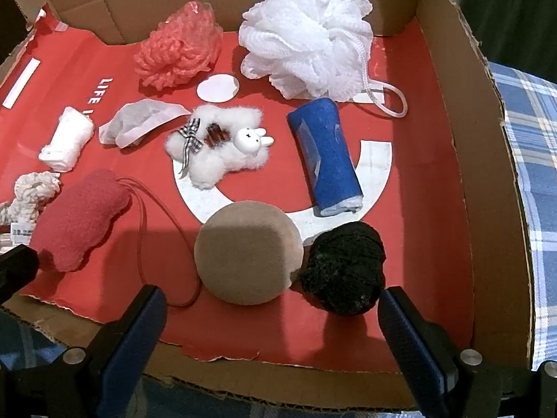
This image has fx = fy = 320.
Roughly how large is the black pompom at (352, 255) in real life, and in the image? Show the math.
Physical size ≈ 4.2 cm
Edges: (329, 312), (365, 223)
Size in pixels = √((365 − 329)² + (312 − 223)²) = 96 px
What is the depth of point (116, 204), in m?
0.169
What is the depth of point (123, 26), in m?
0.261
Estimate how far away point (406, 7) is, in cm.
20.5
